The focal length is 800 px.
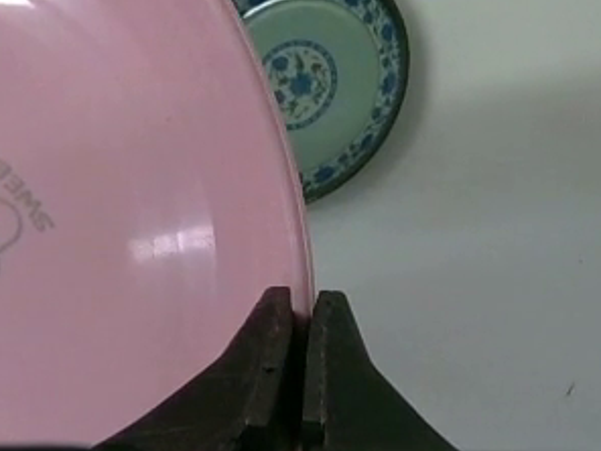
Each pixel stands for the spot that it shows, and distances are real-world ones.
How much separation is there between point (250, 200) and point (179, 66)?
0.030m

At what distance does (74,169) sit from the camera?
0.169 metres

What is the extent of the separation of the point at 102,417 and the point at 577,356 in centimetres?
25.6

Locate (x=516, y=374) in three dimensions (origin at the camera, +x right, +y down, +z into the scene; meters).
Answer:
(0.103, 0.071, 0.377)

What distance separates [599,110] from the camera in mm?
383

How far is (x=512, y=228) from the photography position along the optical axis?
0.391 meters

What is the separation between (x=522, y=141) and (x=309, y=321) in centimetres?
29.6

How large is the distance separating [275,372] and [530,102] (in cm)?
33.0

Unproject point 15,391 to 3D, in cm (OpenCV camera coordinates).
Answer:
(-6.5, 3.8, 18.6)

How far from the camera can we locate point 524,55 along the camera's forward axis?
0.404m

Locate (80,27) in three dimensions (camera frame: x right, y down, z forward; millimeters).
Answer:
(-44, -40, 161)

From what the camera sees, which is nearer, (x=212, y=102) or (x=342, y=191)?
(x=212, y=102)

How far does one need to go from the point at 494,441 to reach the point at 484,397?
0.021 meters

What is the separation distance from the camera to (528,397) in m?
0.373

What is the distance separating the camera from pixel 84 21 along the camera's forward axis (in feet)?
0.527

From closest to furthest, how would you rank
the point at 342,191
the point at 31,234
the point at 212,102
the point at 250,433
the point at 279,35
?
the point at 250,433
the point at 212,102
the point at 31,234
the point at 342,191
the point at 279,35

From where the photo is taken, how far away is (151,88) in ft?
0.523

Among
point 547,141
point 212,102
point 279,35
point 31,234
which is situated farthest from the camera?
point 279,35

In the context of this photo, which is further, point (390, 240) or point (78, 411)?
point (390, 240)

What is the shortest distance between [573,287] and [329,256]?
0.127 metres

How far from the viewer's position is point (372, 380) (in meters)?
0.098

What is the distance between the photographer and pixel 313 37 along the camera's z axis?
0.455m
